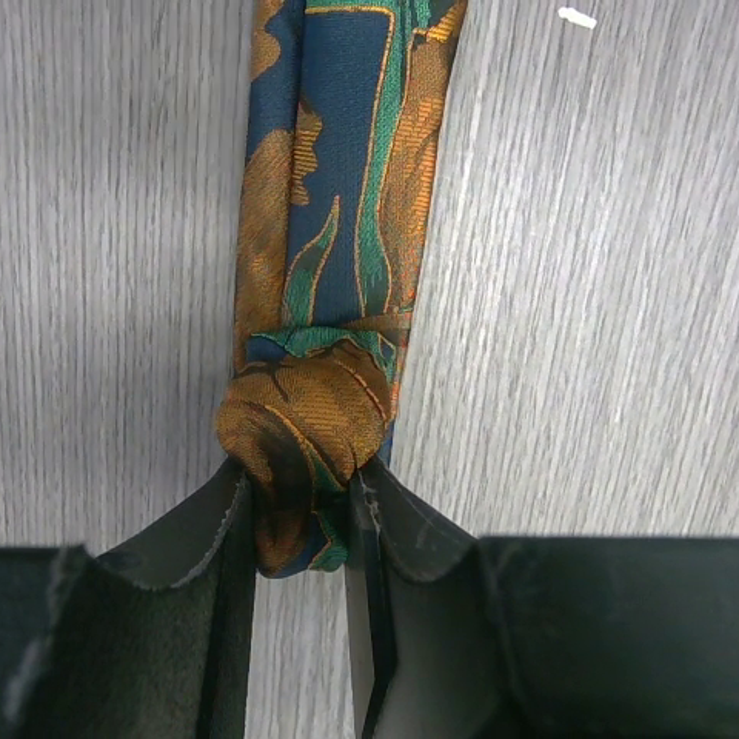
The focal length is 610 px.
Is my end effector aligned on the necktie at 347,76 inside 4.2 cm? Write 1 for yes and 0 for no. 0
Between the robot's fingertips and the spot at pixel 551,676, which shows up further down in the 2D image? the spot at pixel 551,676
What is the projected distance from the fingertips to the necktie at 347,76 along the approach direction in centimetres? about 4.2 cm
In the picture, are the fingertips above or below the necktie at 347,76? below
